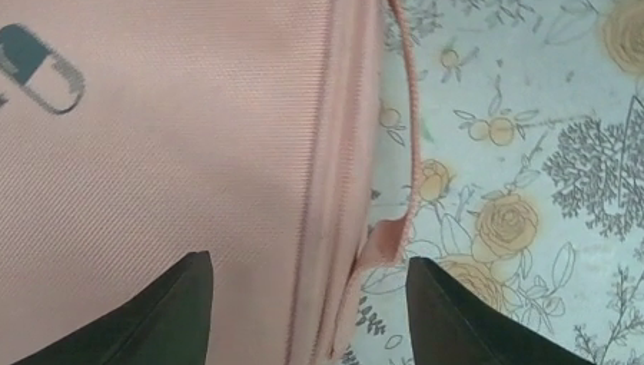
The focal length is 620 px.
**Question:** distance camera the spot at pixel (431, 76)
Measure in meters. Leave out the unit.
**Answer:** 0.291

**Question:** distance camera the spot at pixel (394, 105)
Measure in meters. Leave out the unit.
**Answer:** 0.294

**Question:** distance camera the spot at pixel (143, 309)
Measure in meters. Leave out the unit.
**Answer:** 0.104

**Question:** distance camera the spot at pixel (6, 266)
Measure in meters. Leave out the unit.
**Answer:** 0.207

